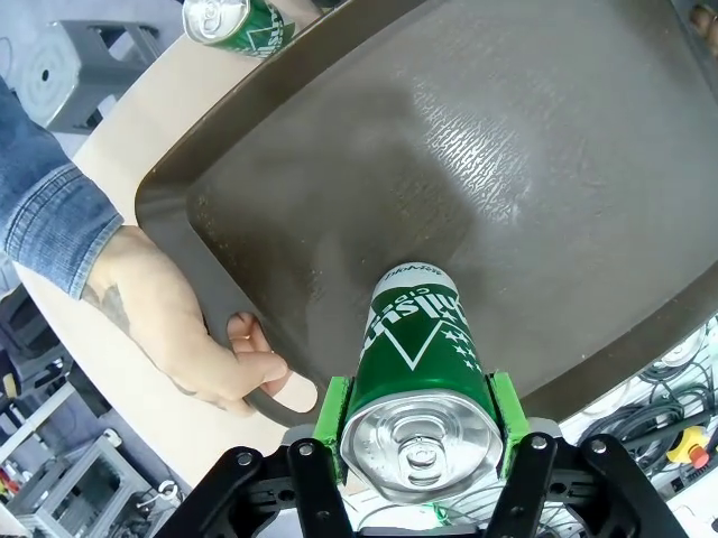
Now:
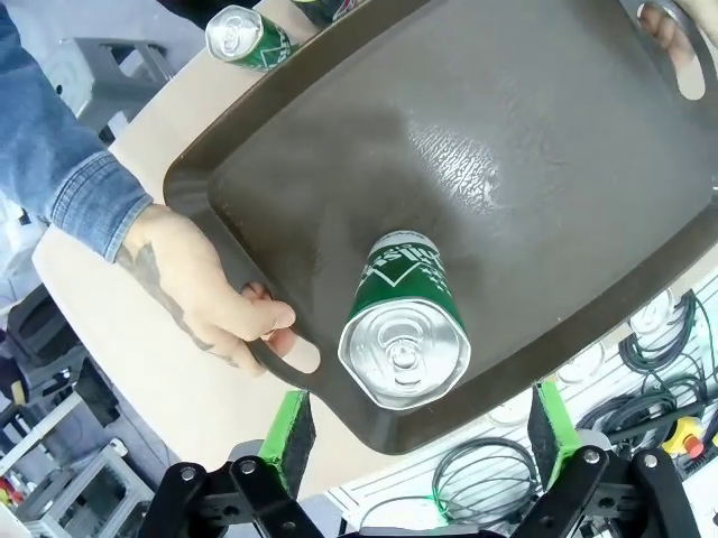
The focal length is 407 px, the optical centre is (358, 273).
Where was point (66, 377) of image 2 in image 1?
[59, 367]
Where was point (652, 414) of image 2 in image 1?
[659, 423]
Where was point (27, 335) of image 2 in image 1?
[18, 327]
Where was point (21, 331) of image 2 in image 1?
[12, 322]
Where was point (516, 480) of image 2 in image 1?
hidden
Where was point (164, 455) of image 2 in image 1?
hidden
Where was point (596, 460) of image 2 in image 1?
on the gripper
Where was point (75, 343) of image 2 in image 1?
hidden
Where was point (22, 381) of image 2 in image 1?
[14, 374]
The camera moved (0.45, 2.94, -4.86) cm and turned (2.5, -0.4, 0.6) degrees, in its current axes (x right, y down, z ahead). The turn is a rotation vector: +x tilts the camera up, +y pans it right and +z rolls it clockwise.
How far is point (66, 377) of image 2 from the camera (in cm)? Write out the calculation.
Same point in image 1: (59, 367)
Lens distortion: too large to triangulate
Depth ~ 166.8 cm
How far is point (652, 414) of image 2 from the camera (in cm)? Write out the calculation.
Same point in image 1: (659, 423)
Lens distortion: too large to triangulate
Depth ~ 61.9 cm
